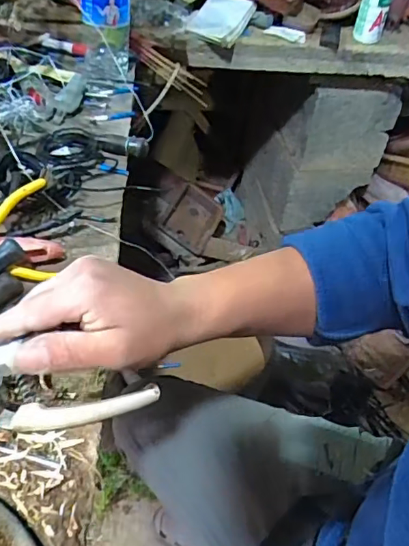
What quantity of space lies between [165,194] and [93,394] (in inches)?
37.57

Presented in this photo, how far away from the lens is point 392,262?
418 mm

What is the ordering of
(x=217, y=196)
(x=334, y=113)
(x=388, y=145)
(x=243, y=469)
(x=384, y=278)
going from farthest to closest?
(x=217, y=196) → (x=388, y=145) → (x=334, y=113) → (x=243, y=469) → (x=384, y=278)

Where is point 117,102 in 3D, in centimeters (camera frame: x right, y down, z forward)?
(-12.1, -23.5, 71.7)

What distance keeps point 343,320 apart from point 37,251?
0.288 m

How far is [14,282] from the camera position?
1.540 feet

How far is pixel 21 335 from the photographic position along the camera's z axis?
1.102ft

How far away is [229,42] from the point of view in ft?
2.943

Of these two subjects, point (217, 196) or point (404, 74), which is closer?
point (404, 74)

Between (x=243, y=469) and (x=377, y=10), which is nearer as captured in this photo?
(x=243, y=469)

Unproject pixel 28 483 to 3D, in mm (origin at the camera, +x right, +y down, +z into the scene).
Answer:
(-122, 146, 354)

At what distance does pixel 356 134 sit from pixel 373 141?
59mm

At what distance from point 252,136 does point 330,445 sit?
1.227 m

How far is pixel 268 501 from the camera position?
52.3cm

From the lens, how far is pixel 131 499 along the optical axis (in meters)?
0.994

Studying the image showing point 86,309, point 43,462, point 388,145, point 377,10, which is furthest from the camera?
point 388,145

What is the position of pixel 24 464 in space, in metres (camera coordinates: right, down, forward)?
(-0.126, 0.134, 0.359)

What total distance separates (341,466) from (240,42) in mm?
713

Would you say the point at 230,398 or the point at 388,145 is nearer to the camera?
the point at 230,398

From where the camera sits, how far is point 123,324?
32.8 cm

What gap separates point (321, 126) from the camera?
1055 mm

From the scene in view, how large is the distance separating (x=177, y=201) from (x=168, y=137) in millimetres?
310

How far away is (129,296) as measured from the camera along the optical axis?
13.30 inches
